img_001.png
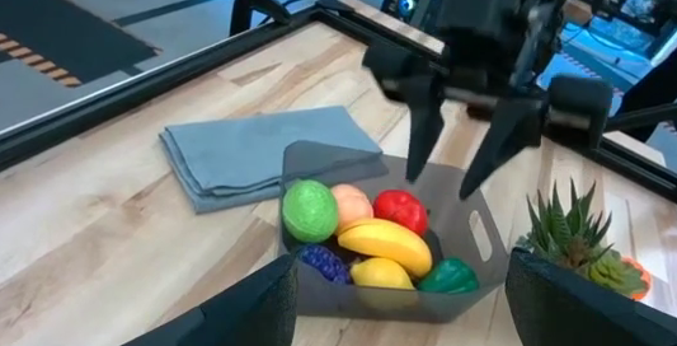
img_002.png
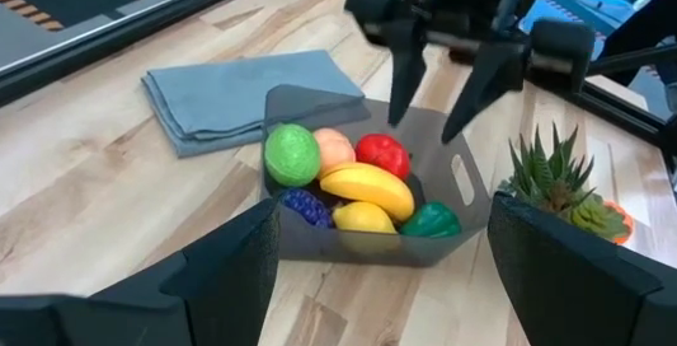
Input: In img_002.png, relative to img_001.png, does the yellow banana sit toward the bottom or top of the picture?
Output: Top.
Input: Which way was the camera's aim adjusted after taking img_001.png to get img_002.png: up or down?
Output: Down.
